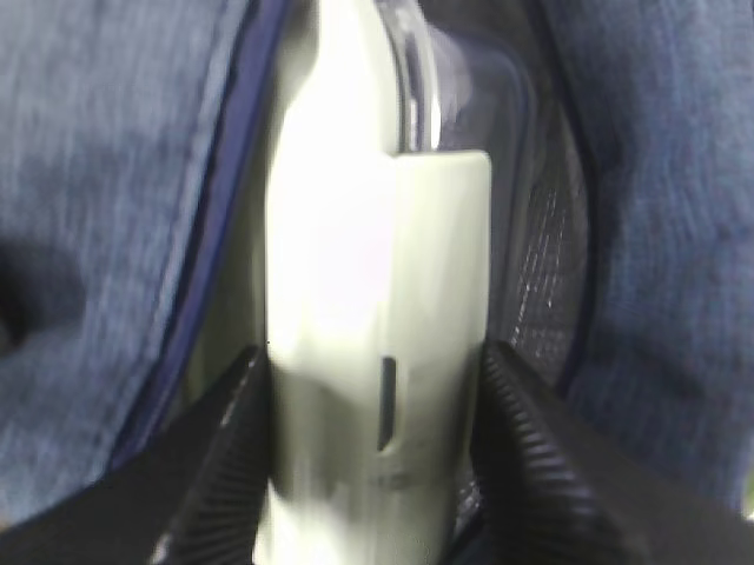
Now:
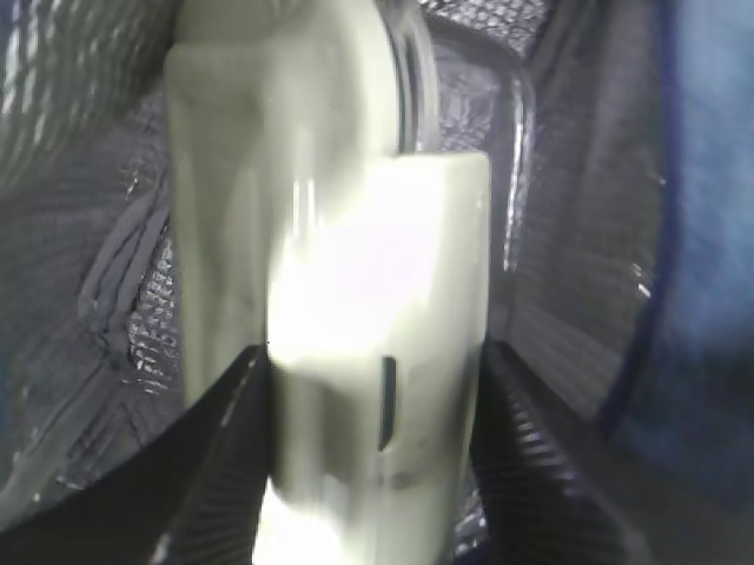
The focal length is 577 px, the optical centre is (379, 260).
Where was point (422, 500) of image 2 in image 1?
moved
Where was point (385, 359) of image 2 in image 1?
moved
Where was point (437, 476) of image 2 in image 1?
moved
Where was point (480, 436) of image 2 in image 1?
on the gripper
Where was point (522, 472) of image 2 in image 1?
on the gripper
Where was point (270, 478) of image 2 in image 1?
moved
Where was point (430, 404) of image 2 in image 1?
moved
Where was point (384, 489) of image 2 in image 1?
moved
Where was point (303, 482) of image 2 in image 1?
moved
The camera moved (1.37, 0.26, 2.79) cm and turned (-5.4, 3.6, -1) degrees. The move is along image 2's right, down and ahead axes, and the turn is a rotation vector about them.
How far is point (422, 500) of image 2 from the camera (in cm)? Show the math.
In image 1: it moved, so can't triangulate
Depth by eye ≈ 10.6 cm
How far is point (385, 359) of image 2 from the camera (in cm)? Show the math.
In image 1: it moved, so can't triangulate
Depth by eye ≈ 9.5 cm
